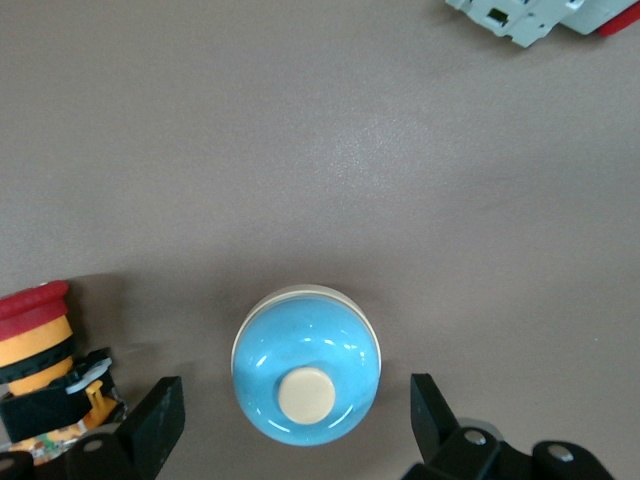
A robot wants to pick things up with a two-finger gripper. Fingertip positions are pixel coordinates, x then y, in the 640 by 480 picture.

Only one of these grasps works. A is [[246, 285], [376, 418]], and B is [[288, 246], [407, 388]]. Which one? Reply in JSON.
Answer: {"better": "A", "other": "slips"}

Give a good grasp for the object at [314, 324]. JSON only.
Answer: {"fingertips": [[210, 358], [406, 352]]}

